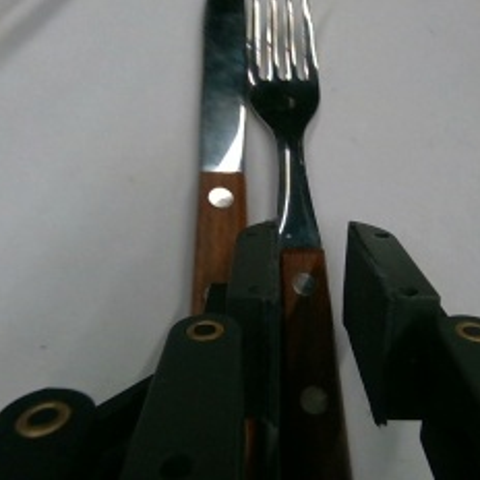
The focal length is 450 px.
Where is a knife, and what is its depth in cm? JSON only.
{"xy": [222, 106], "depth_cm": 13.9}
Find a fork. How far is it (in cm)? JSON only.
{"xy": [280, 44], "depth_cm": 15.7}
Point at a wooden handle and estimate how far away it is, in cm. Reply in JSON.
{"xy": [313, 445], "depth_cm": 7.8}
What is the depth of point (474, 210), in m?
0.133
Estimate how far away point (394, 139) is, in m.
0.143
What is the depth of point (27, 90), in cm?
14.6
